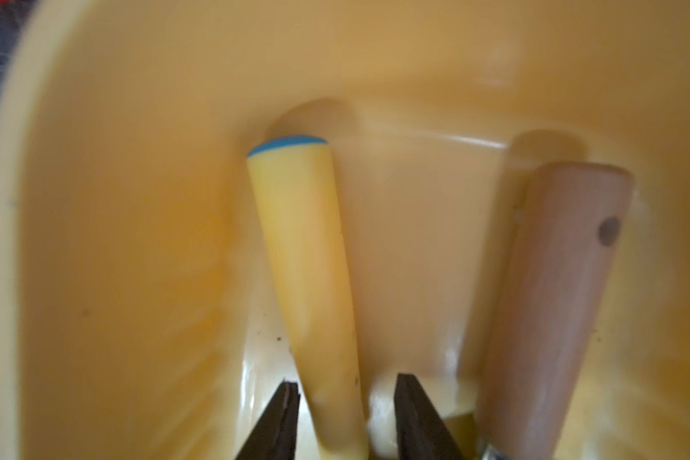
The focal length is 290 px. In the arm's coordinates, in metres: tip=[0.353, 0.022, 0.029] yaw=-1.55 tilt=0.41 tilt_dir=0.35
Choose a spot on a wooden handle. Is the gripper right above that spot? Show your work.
Wooden handle: at (577, 205)
Where the gripper would land: (354, 397)
Gap right in the picture ≈ 0.060 m
Gap up in the picture ≈ 0.061 m
Picture right, in the arm's axes = (cos(yaw), sin(yaw)) = (cos(-1.55), sin(-1.55)) = (0.021, -1.000)
Picture up, in the arm's axes = (-sin(yaw), cos(yaw)) = (1.000, 0.021)
Move = gap right × picture right + gap up × picture up = 0.060 × (0.021, -1.000) + 0.061 × (1.000, 0.021) = (0.062, -0.059) m
Target = tip + move = (0.353, 0.022) + (0.062, -0.059) = (0.415, -0.037) m
Distance to move = √(0.062² + (-0.059)²) = 0.086 m
Lined up (within 0.02 m)? 0.086 ≥ 0.02, so no
